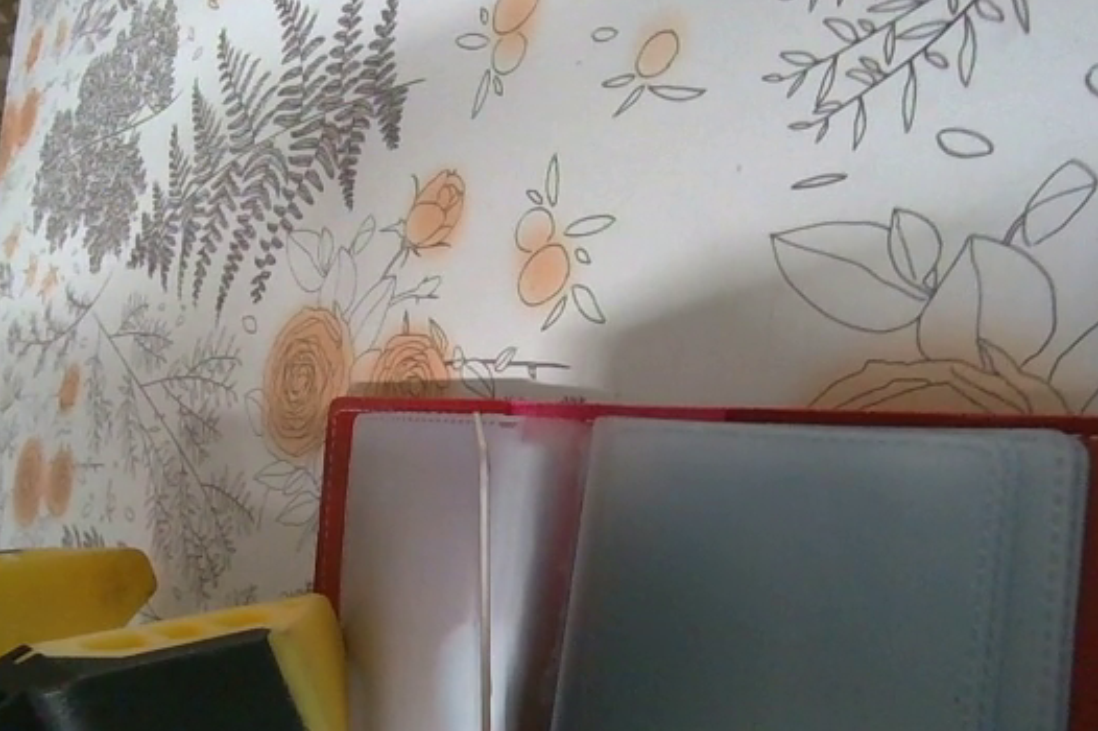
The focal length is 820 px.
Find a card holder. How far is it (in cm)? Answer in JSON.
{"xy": [819, 644], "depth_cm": 9.0}
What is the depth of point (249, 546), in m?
0.221
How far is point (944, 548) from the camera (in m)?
0.081
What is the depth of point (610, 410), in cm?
13.3
